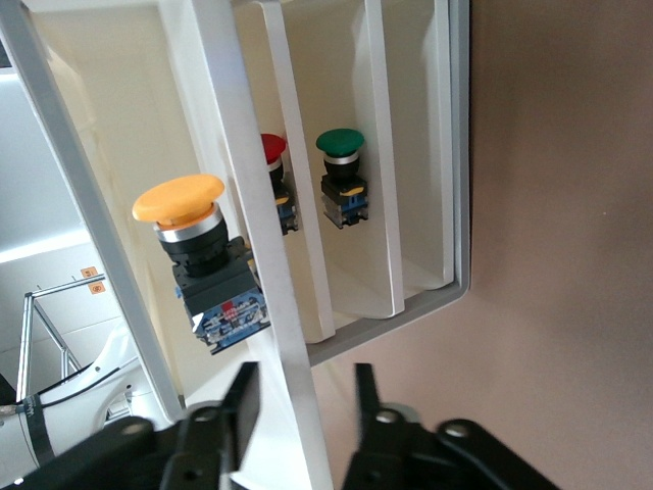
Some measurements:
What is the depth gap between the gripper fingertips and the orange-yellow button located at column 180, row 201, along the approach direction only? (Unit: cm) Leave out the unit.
4.2
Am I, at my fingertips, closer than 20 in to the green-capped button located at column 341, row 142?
yes
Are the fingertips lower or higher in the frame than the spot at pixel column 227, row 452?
higher
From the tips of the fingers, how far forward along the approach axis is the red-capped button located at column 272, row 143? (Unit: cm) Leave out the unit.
13.4
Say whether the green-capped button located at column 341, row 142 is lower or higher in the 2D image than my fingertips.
higher
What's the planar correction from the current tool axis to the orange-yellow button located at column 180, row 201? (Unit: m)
0.065 to the left; 0.083 up
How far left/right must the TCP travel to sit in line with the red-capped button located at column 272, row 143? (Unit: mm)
31 to the left
